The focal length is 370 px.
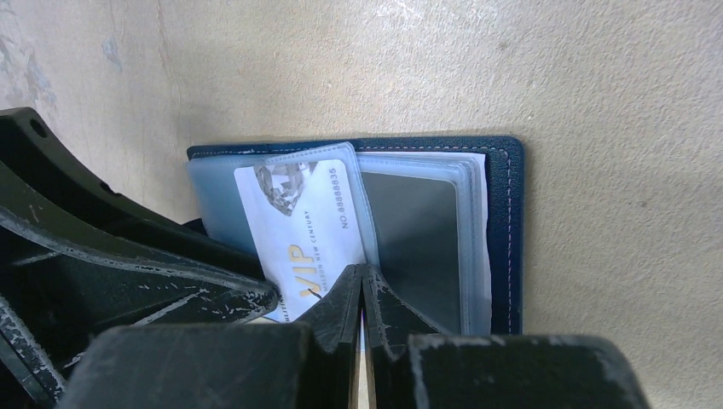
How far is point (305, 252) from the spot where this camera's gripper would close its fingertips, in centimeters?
2.9

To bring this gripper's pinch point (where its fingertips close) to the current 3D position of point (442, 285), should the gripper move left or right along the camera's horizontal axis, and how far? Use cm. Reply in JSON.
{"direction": "right", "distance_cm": 2.8}

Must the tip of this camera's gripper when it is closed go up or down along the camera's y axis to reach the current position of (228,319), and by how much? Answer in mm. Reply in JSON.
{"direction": "down", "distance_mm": 23}

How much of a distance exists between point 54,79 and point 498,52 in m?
0.293

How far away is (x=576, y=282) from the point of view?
0.114 meters

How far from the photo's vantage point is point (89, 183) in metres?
0.146

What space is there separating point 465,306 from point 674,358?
61 mm

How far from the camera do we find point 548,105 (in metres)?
0.100

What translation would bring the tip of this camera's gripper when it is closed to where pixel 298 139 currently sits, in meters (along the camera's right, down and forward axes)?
(-0.027, -0.055, 0.005)

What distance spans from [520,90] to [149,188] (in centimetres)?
22.8

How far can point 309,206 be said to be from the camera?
0.150m

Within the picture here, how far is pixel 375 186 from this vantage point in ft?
0.442

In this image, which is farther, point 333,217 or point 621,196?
point 333,217

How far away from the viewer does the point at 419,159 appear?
0.122 m

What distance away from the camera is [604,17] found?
3.43 inches

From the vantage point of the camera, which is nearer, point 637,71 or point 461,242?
point 637,71

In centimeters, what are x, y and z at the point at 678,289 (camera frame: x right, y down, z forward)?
(8.5, 2.2, 10.0)

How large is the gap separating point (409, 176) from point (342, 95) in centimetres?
3.9

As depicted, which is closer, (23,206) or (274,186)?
(23,206)

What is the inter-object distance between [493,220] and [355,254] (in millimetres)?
58

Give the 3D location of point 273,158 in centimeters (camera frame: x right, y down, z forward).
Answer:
(-3.9, -2.1, 15.3)

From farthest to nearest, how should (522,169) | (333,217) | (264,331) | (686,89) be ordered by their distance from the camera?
(333,217) > (522,169) > (686,89) > (264,331)

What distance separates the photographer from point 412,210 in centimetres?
12.9

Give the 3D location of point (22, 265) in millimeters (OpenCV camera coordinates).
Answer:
(-112, 18, 118)

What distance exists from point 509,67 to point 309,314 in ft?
0.277

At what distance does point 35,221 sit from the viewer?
0.110 meters

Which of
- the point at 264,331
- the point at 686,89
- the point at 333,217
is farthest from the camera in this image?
the point at 333,217
